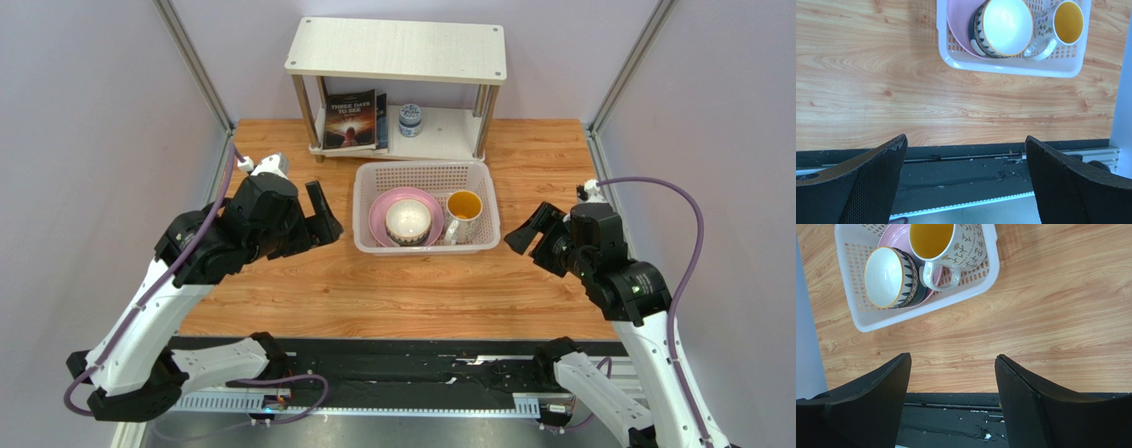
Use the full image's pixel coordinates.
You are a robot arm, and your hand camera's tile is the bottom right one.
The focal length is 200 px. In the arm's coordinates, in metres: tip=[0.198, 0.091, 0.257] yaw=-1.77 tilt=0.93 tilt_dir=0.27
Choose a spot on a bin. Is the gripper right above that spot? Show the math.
Bin: at (896, 320)
Spot straight below the gripper: (1025, 333)
Offset right in the picture ~ -0.210 m
Offset up in the picture ~ 0.027 m
Picture right, in the arm's axes = (cos(yaw), sin(yaw)) = (cos(-1.77), sin(-1.77)) = (-0.198, -0.980)
Picture up, in the arm's axes = (-sin(yaw), cos(yaw)) = (0.980, -0.198)
Move = offset right * picture right + offset up * picture up = -0.210 * (-0.198, -0.980) + 0.027 * (0.980, -0.198) = (0.068, 0.200) m
Goal = tip + move = (0.198, 0.091) + (0.068, 0.200) = (0.266, 0.291) m
Length of the move = sqrt(0.068**2 + 0.200**2) = 0.211 m
Lined up (within 0.02 m)? 0.211 >= 0.02, so no
